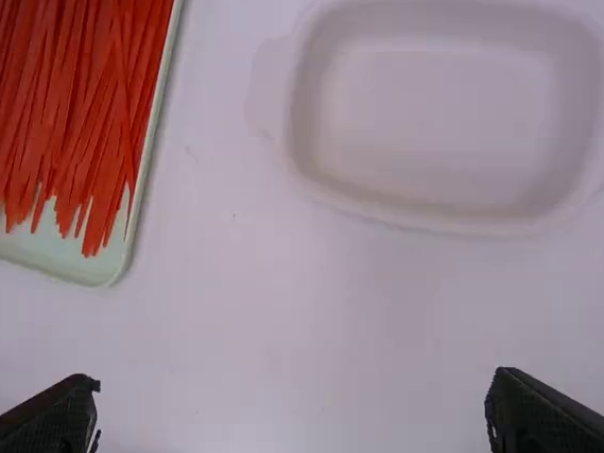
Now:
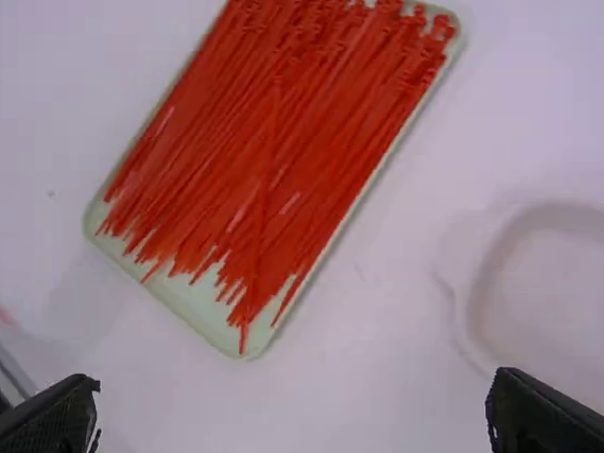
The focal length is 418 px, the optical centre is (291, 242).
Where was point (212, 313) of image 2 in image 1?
[65, 252]
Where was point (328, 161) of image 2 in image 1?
[118, 47]
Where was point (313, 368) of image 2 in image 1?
[179, 265]
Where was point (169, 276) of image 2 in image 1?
[7, 232]
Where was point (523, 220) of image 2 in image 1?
[318, 38]
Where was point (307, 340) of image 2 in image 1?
[164, 241]
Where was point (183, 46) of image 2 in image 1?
out of view
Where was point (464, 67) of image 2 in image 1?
out of view
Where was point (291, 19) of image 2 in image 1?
out of view
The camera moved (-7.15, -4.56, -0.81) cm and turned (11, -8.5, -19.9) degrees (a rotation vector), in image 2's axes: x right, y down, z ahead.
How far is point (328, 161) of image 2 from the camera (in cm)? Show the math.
Match in image 1: (118, 47)
Lens distortion: small
Corrected for the turn = (118, 47) rotated by (-11, 8.5, 19.9) degrees = (250, 110)
Disparity in x = 250 − 328 = -78 px
Pixels from centre = 250 − 291 = -41 px
Depth = (focal length × move right − pixels from centre × move ahead) / disparity = (418 × (-7.15) − (-41) × (-0.81)) / (-78) = (-2988.7 − 33.21) / (-78) = -3021.91 / (-78) = 38.7 cm
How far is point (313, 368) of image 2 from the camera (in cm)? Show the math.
Match in image 1: (179, 265)
Lens distortion: small
Corrected for the turn = (179, 265) rotated by (-11, 8.5, 19.9) degrees = (226, 315)
Disparity in x = 226 − 313 = -87 px
Pixels from centre = 226 − 291 = -65 px
Depth = (focal length × move right − pixels from centre × move ahead) / disparity = (418 × (-7.15) − (-65) × (-0.81)) / (-87) = (-2988.7 − 52.65) / (-87) = -3041.35 / (-87) = 35.0 cm
